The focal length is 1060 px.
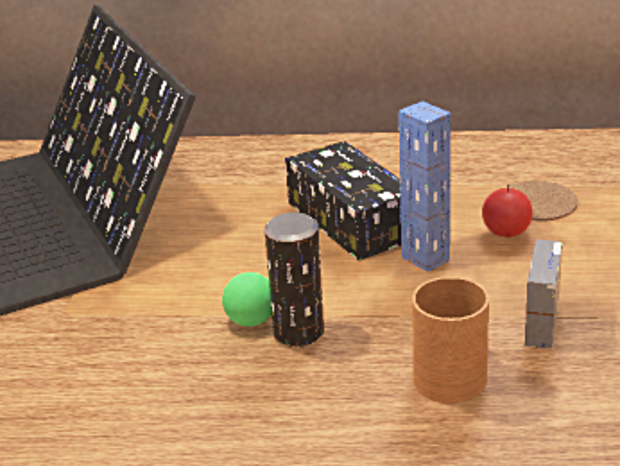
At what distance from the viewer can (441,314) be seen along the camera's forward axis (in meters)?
1.053

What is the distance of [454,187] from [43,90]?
0.716m

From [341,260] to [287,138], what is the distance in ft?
1.129

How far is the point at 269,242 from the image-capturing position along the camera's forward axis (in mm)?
1059

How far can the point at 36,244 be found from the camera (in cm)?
130.3

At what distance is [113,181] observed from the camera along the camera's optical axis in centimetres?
129.8

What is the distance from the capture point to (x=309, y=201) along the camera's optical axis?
51.98 inches

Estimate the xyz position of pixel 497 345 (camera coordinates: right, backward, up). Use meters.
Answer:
(0.193, -1.093, -0.116)

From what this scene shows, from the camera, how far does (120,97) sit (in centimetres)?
132.8

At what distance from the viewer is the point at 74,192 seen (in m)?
1.391

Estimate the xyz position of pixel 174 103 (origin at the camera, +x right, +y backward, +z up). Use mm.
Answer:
(-149, -1204, 145)

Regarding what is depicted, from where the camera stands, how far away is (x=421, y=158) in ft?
3.774

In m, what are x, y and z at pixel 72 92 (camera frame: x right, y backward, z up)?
(-0.313, -1.461, 0.189)

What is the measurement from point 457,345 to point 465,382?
46mm

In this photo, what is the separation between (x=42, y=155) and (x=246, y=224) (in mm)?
347

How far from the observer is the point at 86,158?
4.522 ft
